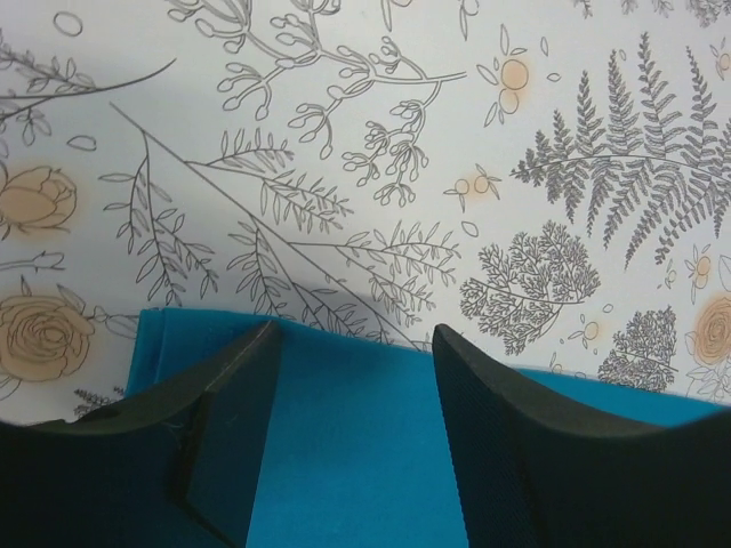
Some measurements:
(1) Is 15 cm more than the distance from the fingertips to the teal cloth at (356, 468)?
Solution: Yes
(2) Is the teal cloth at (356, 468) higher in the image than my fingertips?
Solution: No
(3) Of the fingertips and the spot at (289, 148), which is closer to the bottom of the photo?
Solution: The fingertips
